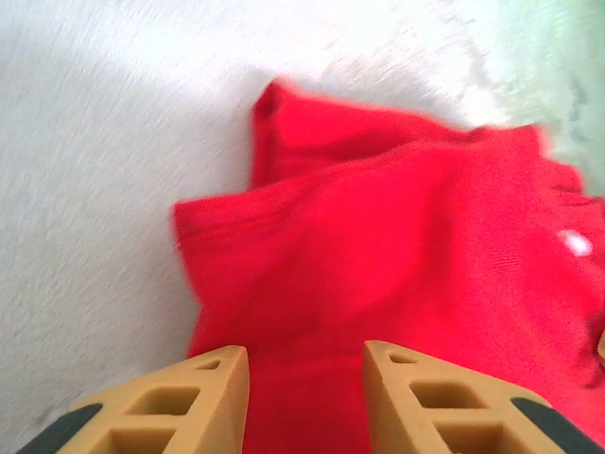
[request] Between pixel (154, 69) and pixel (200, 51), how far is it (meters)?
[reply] 0.018 meters.
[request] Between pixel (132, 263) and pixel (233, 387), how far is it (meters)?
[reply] 0.049 meters.
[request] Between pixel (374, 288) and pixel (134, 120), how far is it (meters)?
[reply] 0.091 meters.
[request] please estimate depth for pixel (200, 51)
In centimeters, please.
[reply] 12.2 centimeters.
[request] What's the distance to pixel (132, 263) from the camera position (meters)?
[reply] 0.105 meters.
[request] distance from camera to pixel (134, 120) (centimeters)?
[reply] 10.9 centimeters.
